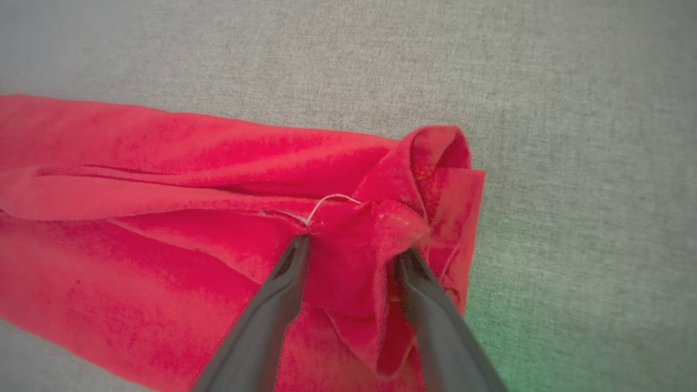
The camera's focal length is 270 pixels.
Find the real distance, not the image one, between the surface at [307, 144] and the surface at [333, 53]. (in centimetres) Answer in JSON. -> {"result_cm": 6.3}
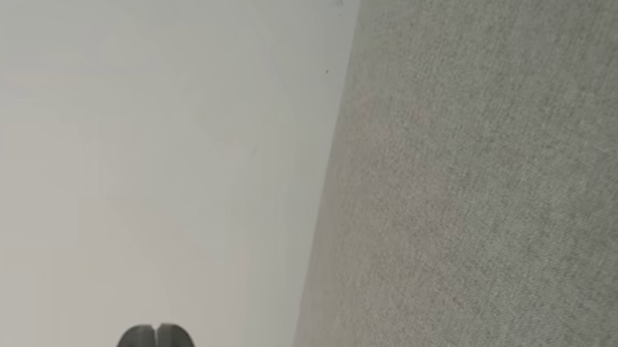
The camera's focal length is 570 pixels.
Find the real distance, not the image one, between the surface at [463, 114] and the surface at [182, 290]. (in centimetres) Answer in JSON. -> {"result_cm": 39.4}
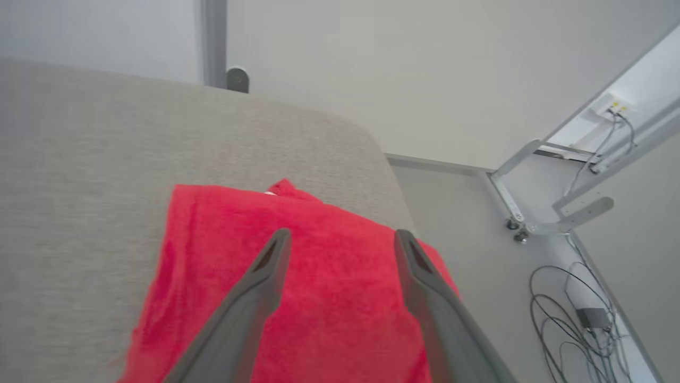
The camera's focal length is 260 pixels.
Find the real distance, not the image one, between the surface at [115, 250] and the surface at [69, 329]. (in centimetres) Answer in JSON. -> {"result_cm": 5.0}
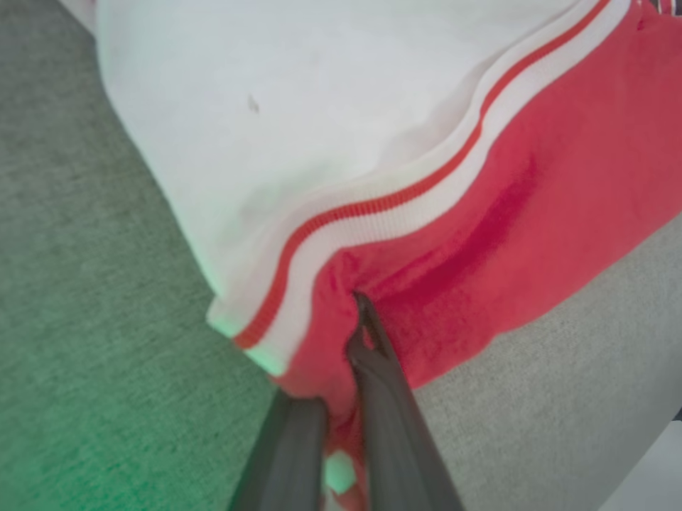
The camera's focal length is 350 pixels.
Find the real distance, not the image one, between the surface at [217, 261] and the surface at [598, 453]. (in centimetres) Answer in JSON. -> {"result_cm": 18.9}
